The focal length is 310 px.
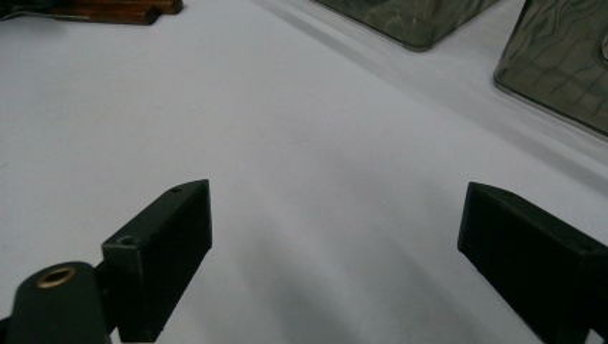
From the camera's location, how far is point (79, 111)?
19.9cm

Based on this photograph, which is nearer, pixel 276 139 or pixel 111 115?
pixel 276 139

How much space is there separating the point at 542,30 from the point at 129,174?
0.693ft

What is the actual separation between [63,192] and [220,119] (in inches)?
3.52

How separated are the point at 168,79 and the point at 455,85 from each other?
7.03 inches

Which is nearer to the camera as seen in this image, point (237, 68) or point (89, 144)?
point (89, 144)

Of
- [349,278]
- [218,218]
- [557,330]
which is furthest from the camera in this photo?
[218,218]

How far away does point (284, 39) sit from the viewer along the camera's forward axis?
218 millimetres

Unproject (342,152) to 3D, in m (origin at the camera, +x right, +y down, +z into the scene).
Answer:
(0.019, -0.010, 0.156)

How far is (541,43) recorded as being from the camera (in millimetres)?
142

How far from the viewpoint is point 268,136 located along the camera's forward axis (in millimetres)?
167

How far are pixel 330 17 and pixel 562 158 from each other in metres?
0.169

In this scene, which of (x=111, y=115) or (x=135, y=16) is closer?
(x=111, y=115)

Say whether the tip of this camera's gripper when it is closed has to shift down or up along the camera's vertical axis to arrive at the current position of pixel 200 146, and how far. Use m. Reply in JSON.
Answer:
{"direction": "up", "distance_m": 0.022}

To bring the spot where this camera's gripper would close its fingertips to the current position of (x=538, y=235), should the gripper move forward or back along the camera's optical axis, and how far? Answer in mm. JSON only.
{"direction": "back", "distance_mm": 45}

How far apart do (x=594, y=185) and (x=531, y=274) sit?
0.095 metres

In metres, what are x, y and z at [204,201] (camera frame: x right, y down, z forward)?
(-0.028, 0.008, 0.088)

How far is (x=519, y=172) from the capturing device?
13.8 centimetres

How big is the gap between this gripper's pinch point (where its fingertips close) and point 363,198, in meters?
0.033

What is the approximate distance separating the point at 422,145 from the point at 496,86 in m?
0.061

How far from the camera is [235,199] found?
147 mm

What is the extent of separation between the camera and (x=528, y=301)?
0.071 meters

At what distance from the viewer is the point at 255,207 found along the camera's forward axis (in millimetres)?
143

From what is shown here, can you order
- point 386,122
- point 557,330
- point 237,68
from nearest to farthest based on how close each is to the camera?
point 557,330, point 386,122, point 237,68

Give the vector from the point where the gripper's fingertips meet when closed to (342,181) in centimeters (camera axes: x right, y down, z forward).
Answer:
(0.9, -0.4, 3.4)

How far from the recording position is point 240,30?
231 mm

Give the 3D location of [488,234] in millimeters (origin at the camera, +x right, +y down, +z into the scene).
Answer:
(50, 16, 83)
